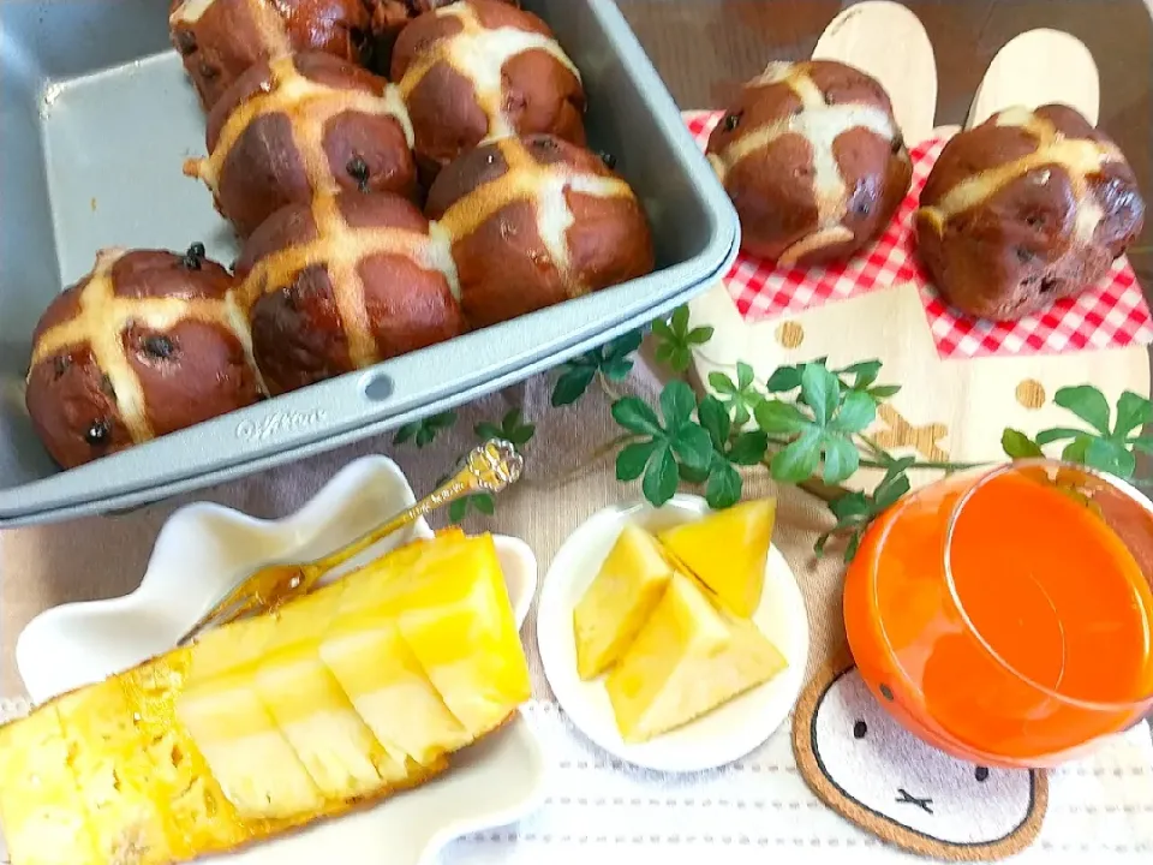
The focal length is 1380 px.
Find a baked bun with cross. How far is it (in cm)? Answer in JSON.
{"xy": [138, 355], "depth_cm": 42.4}
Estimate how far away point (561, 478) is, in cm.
47.3
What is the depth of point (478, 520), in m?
0.47
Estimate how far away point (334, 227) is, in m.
0.43
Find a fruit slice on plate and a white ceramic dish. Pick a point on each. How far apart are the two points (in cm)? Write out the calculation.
Fruit slice on plate: at (322, 705), depth ≈ 39.6 cm
White ceramic dish: at (595, 699), depth ≈ 43.4 cm
Offset across the image ≈ 7.9 cm
Depth offset = 43.4 - 39.6 = 3.8 cm
Distance = √(offset across the image² + depth offset²) = √(7.9² + 3.8²) = 8.8 cm
